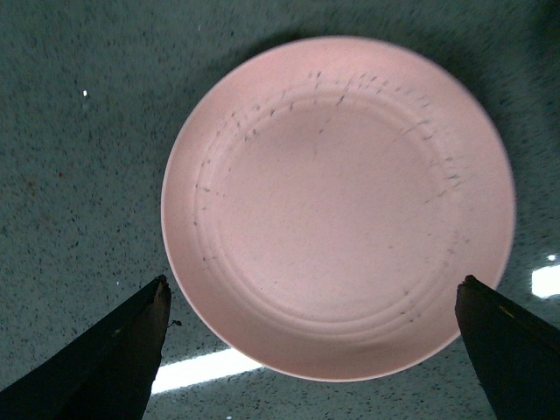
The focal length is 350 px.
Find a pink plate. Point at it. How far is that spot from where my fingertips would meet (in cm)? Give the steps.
Where the fingertips would meet: at (310, 288), depth ≈ 10.2 cm
Pink plate: at (339, 185), depth ≈ 24.1 cm
Ahead = object depth − fingertip depth = 24.1 − 10.2 = 13.9 cm
Right of the fingertips ≈ 3.2 cm
Down from the fingertips ≈ -4.1 cm
Straight-line distance = √(ahead² + right² + down²) = √(13.9² + 3.2² + (-4.1)²) = 14.8 cm
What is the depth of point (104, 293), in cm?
27.9
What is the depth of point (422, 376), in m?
0.25
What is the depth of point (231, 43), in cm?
24.5
